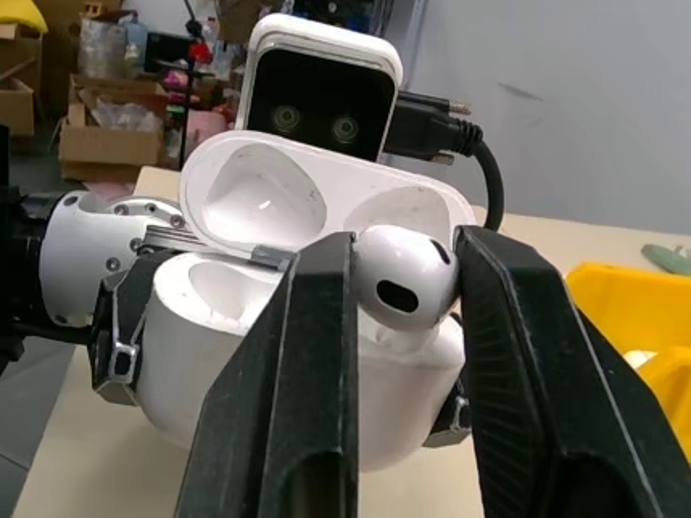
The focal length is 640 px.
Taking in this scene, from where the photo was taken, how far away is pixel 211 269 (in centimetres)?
13.4

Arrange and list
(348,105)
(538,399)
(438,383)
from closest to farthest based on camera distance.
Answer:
1. (538,399)
2. (438,383)
3. (348,105)

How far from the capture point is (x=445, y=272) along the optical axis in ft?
0.308

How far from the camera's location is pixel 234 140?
14.4 centimetres

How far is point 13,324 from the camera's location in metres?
0.253

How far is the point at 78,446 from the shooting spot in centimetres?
28.7

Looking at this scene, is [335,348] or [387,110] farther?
[387,110]

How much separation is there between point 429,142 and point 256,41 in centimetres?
5.9

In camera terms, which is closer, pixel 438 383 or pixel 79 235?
pixel 438 383

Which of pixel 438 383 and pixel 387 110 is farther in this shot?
pixel 387 110

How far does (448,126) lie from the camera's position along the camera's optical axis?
19.0 centimetres

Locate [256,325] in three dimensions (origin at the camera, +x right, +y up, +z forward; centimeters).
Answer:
(-1.0, -0.8, 7.3)

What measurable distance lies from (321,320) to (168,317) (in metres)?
0.058

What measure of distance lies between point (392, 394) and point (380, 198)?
0.179 feet

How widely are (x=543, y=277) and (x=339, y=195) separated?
78 mm

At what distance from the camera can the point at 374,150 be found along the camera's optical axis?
7.26 inches

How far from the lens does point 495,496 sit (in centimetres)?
7.2

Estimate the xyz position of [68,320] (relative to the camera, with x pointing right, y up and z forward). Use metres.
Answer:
(-0.107, -0.024, 0.249)

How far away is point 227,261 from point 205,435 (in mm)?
76

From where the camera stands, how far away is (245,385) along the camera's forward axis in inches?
2.61

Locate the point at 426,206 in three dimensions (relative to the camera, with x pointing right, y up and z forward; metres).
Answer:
(0.019, 0.013, 0.152)

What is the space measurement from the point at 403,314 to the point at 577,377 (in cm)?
3.5

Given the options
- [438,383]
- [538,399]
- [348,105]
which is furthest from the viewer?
[348,105]
